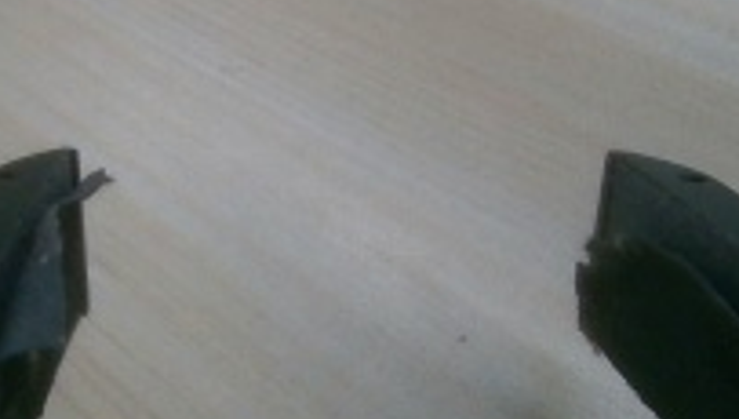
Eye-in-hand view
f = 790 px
* **estimated depth of pixel (x=435, y=45):** 17.0 cm.
* **estimated depth of pixel (x=577, y=402):** 13.9 cm.
* **estimated depth of pixel (x=638, y=311):** 9.6 cm.
* **estimated depth of pixel (x=227, y=132):** 16.2 cm.
* **estimated depth of pixel (x=602, y=373):** 14.0 cm.
* **estimated depth of pixel (x=183, y=260):** 15.0 cm.
* **pixel (x=420, y=78) camera depth:** 16.7 cm.
* **pixel (x=227, y=132) distance from pixel (x=435, y=45):** 4.8 cm.
